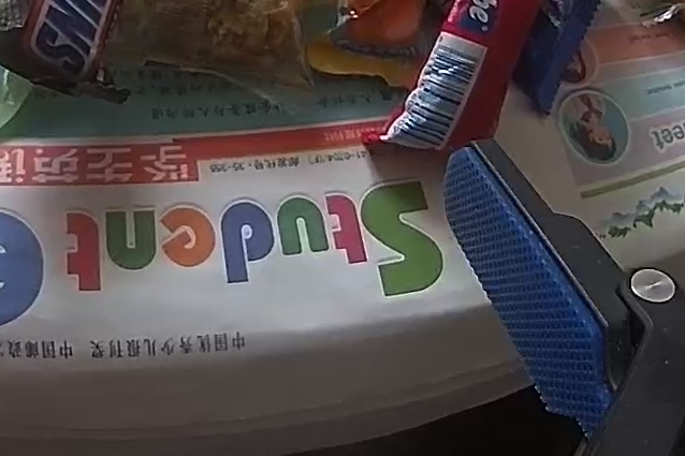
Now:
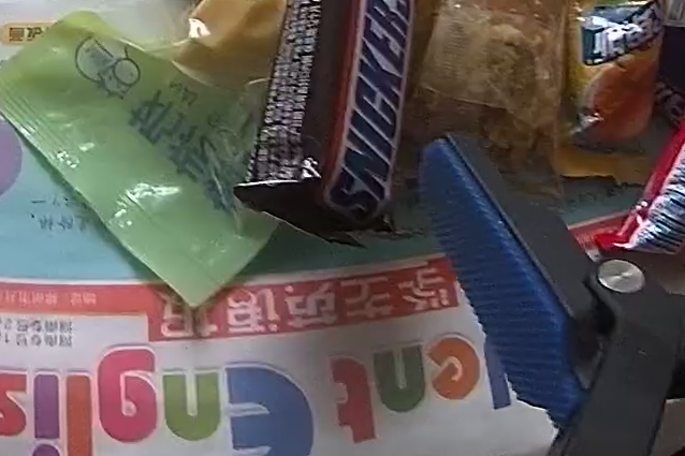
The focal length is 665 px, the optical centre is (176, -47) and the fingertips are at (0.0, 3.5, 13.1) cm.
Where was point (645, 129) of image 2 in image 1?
[417, 31]
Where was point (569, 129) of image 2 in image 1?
[326, 28]
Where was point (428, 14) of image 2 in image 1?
out of view
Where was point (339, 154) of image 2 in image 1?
[42, 10]
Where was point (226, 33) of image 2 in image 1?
out of view
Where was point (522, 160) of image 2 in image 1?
[259, 47]
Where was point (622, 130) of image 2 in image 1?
[386, 31]
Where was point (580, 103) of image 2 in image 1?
[339, 5]
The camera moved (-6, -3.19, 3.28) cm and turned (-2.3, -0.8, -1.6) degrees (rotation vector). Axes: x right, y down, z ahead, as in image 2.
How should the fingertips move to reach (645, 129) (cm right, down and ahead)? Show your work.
Same point in image 1: (417, 31)
Lens distortion: too large to triangulate
Estimated depth ≈ 15.0 cm
Right of the camera ≈ 13.4 cm
Down from the camera ≈ 5.0 cm
Offset = (right, down, depth) - fingertips = (13.4, 5.0, 15.0) - (0.0, 3.5, 13.1) = (13.4, 1.5, 1.9) cm
Between the fingers? no
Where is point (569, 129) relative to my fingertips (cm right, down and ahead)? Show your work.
Same point in image 1: (326, 28)
Lens distortion: too large to triangulate
Estimated depth ≈ 15.0 cm
Right of the camera ≈ 10.4 cm
Down from the camera ≈ 4.7 cm
Offset = (right, down, depth) - fingertips = (10.4, 4.7, 15.0) - (0.0, 3.5, 13.1) = (10.4, 1.2, 1.9) cm
Between the fingers? no
